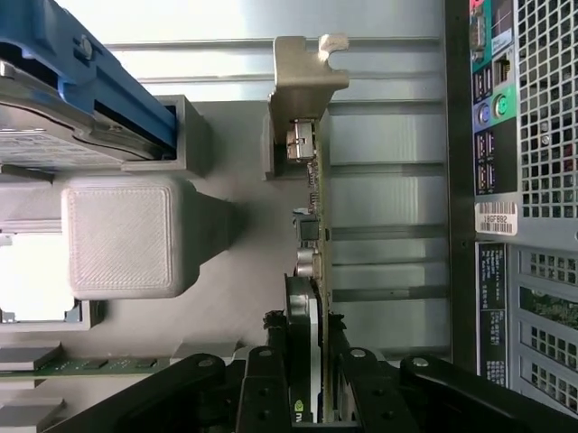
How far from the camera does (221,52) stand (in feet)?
0.736

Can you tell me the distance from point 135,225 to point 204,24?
0.192 meters

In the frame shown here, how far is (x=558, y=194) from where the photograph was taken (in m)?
0.149

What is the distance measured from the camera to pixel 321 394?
0.428 ft

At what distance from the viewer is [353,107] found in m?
0.226

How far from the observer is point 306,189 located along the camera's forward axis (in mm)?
223

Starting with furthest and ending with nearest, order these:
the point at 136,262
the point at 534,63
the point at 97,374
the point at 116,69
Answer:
the point at 97,374
the point at 534,63
the point at 116,69
the point at 136,262

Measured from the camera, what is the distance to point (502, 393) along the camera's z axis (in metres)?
0.085

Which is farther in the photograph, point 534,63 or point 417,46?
point 417,46

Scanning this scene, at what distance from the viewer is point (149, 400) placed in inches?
3.22

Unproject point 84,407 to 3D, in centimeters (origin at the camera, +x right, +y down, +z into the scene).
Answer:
(-12.7, 11.6, 21.8)

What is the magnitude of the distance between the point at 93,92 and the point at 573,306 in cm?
21.4

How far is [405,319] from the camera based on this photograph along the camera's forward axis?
0.751ft

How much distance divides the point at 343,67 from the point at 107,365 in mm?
231

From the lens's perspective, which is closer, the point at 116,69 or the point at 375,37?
the point at 116,69

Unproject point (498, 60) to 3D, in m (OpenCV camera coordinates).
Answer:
(0.110, -0.084, 0.184)

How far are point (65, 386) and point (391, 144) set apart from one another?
0.831ft

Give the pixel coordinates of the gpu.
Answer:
(313, 226)
